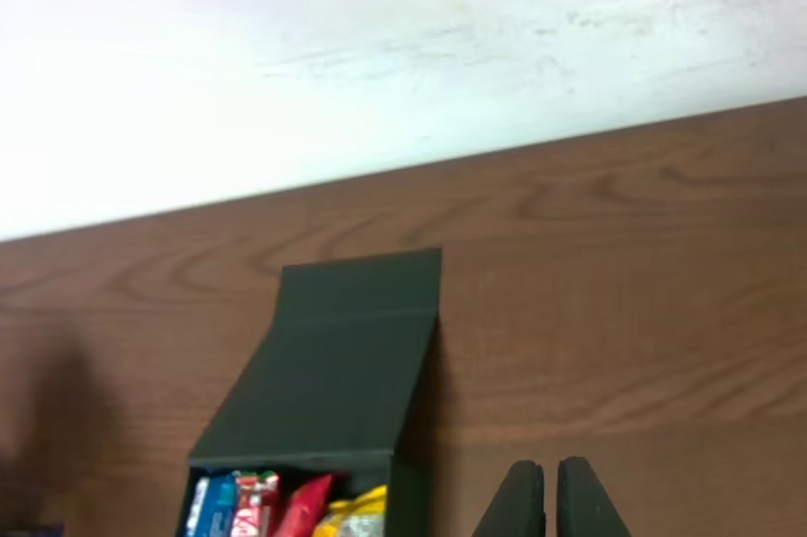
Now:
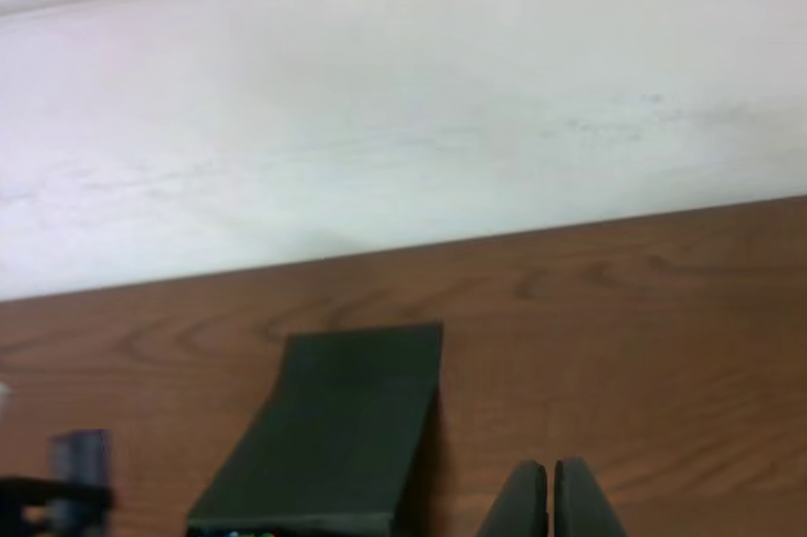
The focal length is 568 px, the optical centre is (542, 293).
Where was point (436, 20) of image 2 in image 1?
out of view
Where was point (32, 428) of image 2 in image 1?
[38, 370]
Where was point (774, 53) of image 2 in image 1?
out of view
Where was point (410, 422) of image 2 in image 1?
[410, 354]
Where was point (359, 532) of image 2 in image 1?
[361, 468]
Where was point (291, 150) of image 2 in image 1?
[263, 66]
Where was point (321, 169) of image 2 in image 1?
[298, 86]
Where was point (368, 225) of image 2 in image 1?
[357, 146]
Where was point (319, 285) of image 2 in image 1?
[311, 213]
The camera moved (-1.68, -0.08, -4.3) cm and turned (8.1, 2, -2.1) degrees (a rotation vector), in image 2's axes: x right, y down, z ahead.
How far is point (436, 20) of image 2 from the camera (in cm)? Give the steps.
Same point in image 1: out of view, so can't triangulate
Estimated depth ~ 54.9 cm
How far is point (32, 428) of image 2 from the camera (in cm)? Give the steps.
Same point in image 1: (38, 370)
Lens distortion: small
Corrected for the turn = (38, 370) rotated by (-8.1, -2, 2.1) degrees = (-18, 438)
Shift in x = -18 - 32 = -50 px
Pixels from centre = -18 - 542 = -560 px
Depth = (focal length * move right - pixels from centre * move ahead) / shift = (568 * (-1.68) - (-560) * (-4.3)) / (-50) = (-954.24 - 2408) / (-50) = -3362.24 / (-50) = 67.2 cm
